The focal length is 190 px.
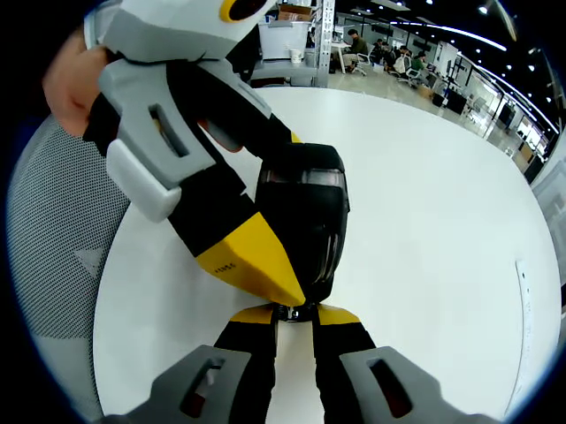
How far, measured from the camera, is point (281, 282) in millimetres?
71

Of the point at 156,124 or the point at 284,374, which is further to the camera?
the point at 284,374

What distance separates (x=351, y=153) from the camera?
0.219 metres

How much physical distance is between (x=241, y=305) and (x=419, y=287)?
0.146 m

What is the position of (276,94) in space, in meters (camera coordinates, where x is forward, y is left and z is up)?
(0.344, 0.029, 0.265)

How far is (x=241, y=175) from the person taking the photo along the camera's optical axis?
198 mm

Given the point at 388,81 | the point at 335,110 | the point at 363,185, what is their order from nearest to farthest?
the point at 363,185
the point at 335,110
the point at 388,81

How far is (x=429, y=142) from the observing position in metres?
0.252

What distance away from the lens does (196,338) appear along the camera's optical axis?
4.19 inches

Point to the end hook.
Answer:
(296, 309)

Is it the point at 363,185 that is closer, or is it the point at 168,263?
the point at 168,263

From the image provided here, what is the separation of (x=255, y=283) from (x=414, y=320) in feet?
0.438

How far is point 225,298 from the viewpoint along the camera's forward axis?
12.6 cm

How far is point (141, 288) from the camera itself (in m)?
0.124

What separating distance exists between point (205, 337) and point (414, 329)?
16.1 centimetres

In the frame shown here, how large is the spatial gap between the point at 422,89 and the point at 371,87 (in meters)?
1.575

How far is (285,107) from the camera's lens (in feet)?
0.978

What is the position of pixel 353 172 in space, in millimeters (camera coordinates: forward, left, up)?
(198, -71, 49)
